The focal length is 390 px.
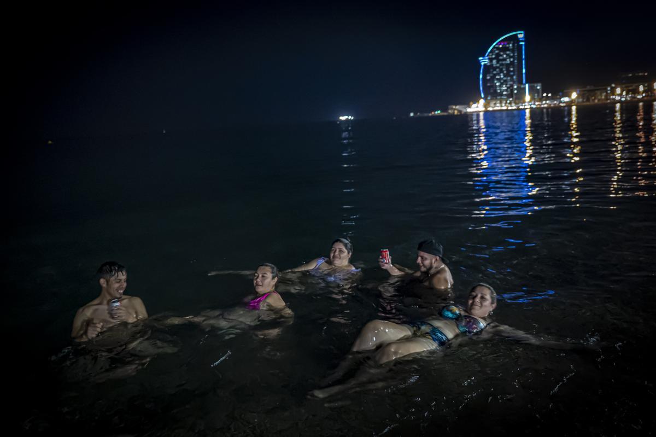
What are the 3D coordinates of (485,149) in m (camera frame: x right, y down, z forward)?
(14.42, -6.32, 36.12)

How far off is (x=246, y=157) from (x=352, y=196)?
28356 millimetres

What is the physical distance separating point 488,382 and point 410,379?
3.26 ft

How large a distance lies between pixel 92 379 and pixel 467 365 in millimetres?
5248

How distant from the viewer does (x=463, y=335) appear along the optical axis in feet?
20.0

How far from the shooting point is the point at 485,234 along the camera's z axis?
1169cm

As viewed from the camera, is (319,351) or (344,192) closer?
(319,351)

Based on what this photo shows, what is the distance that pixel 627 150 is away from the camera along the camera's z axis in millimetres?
25203

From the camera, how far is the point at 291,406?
4832 millimetres

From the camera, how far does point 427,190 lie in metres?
19.4

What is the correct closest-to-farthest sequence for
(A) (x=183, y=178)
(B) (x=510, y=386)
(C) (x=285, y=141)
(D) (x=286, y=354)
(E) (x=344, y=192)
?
1. (B) (x=510, y=386)
2. (D) (x=286, y=354)
3. (E) (x=344, y=192)
4. (A) (x=183, y=178)
5. (C) (x=285, y=141)

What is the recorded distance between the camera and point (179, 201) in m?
21.0

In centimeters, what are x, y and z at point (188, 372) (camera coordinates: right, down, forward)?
(-203, 224, 572)

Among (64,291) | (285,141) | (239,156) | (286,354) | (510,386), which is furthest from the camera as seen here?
(285,141)

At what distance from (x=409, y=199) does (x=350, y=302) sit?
10493 millimetres

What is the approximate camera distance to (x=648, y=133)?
34156 mm

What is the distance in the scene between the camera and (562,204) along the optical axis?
14.1m

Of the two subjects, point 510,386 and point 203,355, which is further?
point 203,355

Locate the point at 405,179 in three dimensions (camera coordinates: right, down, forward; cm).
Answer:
(451, -226, 2294)

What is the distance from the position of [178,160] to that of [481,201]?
39.4 meters

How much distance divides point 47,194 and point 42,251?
15757 millimetres

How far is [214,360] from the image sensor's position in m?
6.02

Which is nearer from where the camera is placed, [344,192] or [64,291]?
[64,291]
